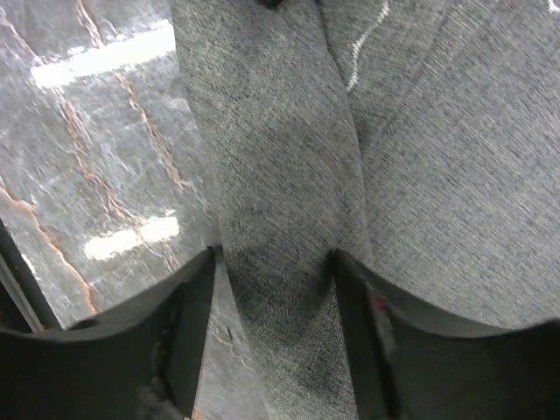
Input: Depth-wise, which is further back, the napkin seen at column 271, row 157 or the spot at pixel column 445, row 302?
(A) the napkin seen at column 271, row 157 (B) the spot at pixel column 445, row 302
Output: (B) the spot at pixel column 445, row 302
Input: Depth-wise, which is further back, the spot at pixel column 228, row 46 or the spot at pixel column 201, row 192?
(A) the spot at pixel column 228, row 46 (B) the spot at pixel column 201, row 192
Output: (B) the spot at pixel column 201, row 192
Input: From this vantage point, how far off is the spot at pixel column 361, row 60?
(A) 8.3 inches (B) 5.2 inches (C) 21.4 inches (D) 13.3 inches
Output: (B) 5.2 inches
